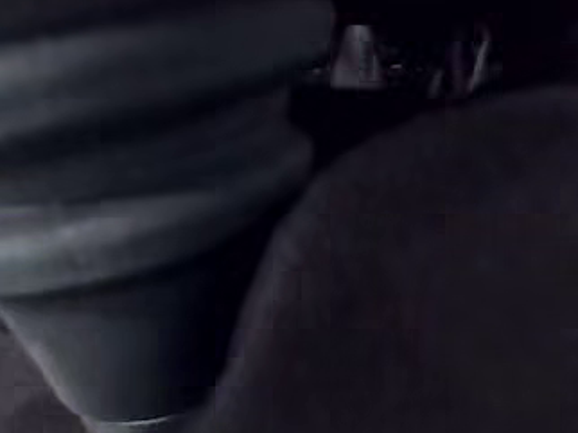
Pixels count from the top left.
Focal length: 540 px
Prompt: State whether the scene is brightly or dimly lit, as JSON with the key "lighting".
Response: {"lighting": "dim"}

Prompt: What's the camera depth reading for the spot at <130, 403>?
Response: About 6.6 cm.

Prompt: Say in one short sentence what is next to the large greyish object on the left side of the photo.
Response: A big, dark, rounded form is next to the greyish object, on its right.

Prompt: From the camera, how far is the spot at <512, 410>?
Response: About 5.3 cm.

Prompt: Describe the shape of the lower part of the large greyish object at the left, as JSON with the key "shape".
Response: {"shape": "tapered, narrowing towards the bottom"}

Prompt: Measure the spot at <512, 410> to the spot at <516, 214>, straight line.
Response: About 3.2 cm.

